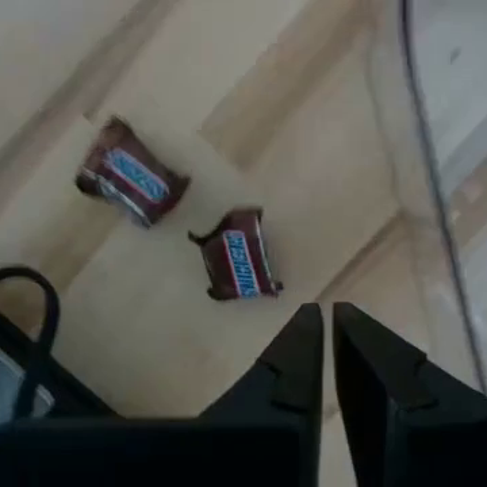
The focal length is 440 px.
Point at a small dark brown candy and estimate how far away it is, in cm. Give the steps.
Pixel: (230, 245)
Endpoints: (223, 218), (245, 296)
Size in the image = √((245 - 223)² + (296 - 218)²) = 81 px
Physical size ≈ 3.5 cm
Depth = focal length · physical size / size in the image = 440 · 3.5 / 81 = 19.0 cm
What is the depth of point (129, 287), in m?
0.21
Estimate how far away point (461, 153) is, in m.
0.20
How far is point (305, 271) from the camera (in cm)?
20.8
